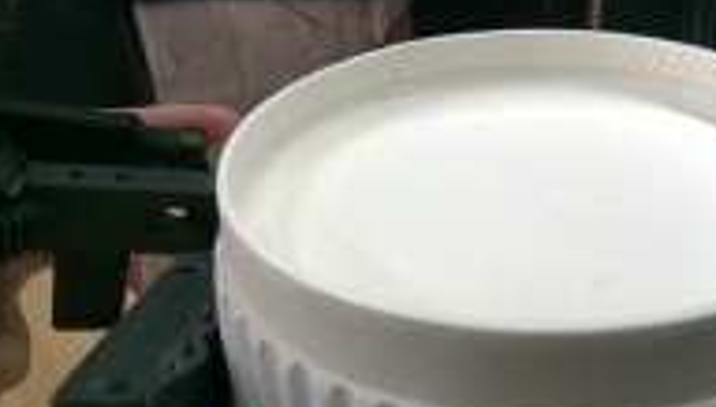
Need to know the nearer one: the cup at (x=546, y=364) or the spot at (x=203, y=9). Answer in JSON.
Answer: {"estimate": "cup at (x=546, y=364)"}
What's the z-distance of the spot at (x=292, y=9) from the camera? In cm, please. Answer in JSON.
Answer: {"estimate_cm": 129.1}
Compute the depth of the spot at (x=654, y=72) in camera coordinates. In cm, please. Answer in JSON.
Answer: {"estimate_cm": 9.3}
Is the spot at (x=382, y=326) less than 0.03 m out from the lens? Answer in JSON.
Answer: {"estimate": false}
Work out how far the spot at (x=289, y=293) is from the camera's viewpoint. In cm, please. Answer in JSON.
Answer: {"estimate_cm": 6.2}
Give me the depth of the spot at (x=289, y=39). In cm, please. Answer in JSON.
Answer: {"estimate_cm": 130.9}
